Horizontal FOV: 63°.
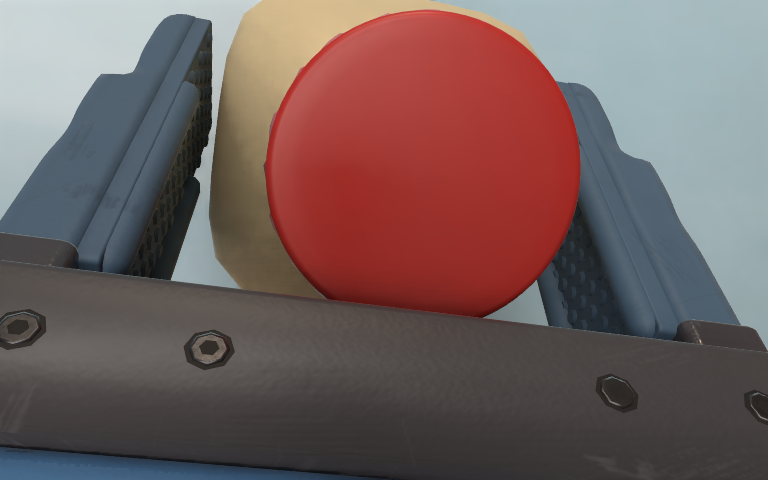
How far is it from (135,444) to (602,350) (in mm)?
50

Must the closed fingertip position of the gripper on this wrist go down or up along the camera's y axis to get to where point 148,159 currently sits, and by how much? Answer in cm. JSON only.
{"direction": "down", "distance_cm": 2.0}

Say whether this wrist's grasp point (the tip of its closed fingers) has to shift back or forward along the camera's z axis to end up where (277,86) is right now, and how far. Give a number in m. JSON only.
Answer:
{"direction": "back", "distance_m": 0.042}

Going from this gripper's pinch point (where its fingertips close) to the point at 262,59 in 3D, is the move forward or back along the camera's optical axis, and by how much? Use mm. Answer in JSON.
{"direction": "back", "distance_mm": 38}

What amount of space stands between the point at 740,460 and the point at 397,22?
0.060 metres

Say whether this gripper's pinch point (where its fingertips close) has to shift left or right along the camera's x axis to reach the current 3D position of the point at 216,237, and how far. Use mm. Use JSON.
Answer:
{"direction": "left", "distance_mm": 32}

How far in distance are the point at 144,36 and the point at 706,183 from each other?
216 millimetres

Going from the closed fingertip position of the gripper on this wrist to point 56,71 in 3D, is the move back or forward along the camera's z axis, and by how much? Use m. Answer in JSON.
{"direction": "forward", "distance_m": 0.061}

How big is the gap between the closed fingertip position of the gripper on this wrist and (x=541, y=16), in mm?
108

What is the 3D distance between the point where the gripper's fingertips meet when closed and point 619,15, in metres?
0.129

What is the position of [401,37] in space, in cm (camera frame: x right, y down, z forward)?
(0.2, -2.3, 7.2)

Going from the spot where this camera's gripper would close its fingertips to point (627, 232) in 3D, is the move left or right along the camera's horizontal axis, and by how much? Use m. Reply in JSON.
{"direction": "right", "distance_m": 0.043}

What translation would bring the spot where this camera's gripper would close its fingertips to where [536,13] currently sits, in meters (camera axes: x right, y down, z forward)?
(0.057, -0.049, 0.076)

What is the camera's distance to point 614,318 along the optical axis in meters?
0.104

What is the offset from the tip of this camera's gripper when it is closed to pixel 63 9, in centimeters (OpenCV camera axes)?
(-10.6, -4.4, 5.9)

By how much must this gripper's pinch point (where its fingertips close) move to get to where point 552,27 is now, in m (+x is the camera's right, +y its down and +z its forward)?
(0.063, -0.045, 0.078)

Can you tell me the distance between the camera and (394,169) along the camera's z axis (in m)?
0.074

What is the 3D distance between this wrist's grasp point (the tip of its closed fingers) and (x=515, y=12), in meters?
0.103

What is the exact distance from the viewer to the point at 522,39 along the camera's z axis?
122 mm

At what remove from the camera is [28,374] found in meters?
0.056
